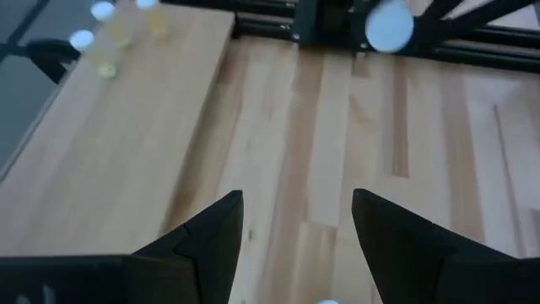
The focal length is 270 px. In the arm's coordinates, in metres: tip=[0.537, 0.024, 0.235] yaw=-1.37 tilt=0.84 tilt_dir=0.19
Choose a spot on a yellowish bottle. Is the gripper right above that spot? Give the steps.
Yellowish bottle: pixel (81, 39)
Going straight down, the gripper lands at: (281, 267)
Gap right in the picture ≈ -0.236 m
Gap up in the picture ≈ 0.238 m
Picture right, in the arm's axes = (cos(yaw), sin(yaw)) = (cos(-1.37), sin(-1.37)) = (0.199, -0.980)
Picture up, in the arm's axes = (-sin(yaw), cos(yaw)) = (0.980, 0.199)
Move = gap right × picture right + gap up × picture up = -0.236 × (0.199, -0.980) + 0.238 × (0.980, 0.199) = (0.186, 0.279) m
Goal = tip + move = (0.537, 0.024) + (0.186, 0.279) = (0.723, 0.303) m
Distance to move = √(0.186² + 0.279²) = 0.335 m
Lined up (within 0.02 m)? 0.335 ≥ 0.02, so no
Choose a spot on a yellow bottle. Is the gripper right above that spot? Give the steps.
Yellow bottle: pixel (121, 39)
Going straight down, the gripper lands at: (281, 267)
Gap right in the picture ≈ -0.227 m
Gap up in the picture ≈ 0.295 m
Picture right, in the arm's axes = (cos(yaw), sin(yaw)) = (cos(-1.37), sin(-1.37)) = (0.199, -0.980)
Picture up, in the arm's axes = (-sin(yaw), cos(yaw)) = (0.980, 0.199)
Move = gap right × picture right + gap up × picture up = -0.227 × (0.199, -0.980) + 0.295 × (0.980, 0.199) = (0.244, 0.281) m
Goal = tip + move = (0.537, 0.024) + (0.244, 0.281) = (0.781, 0.305) m
Distance to move = √(0.244² + 0.281²) = 0.372 m
Lined up (within 0.02 m)? 0.372 ≥ 0.02, so no
